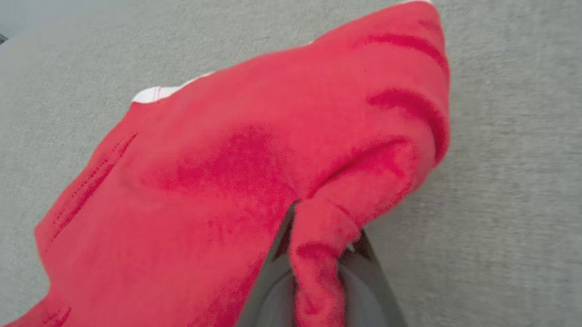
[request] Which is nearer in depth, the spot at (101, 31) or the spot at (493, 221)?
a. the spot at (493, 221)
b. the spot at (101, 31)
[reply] a.
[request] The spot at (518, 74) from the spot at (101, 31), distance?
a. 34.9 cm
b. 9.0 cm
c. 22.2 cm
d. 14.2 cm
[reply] a.
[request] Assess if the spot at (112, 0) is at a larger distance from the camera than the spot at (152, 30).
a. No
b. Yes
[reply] b.
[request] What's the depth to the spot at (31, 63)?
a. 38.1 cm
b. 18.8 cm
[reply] a.
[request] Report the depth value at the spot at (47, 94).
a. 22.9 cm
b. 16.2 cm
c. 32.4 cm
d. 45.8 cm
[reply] c.
